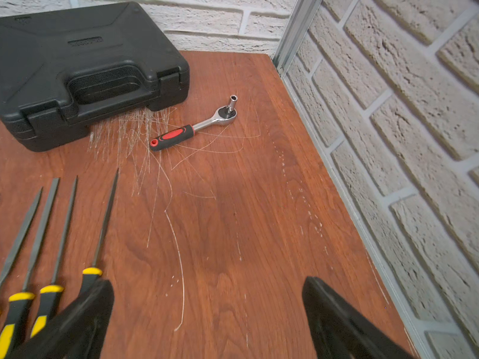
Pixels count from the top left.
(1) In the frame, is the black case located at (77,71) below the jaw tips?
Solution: nope
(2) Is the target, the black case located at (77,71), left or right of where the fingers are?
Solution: left
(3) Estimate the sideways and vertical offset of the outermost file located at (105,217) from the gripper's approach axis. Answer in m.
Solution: left by 0.124 m and down by 0.054 m
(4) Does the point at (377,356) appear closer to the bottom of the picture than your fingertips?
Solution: yep
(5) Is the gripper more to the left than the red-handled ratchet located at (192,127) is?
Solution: nope
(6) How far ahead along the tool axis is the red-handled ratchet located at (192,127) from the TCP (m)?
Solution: 0.236 m
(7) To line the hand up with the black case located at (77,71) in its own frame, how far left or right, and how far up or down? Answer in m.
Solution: left by 0.172 m and up by 0.087 m
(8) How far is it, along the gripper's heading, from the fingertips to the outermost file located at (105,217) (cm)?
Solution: 12.5 cm
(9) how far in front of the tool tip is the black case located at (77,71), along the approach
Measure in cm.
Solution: 21.8 cm
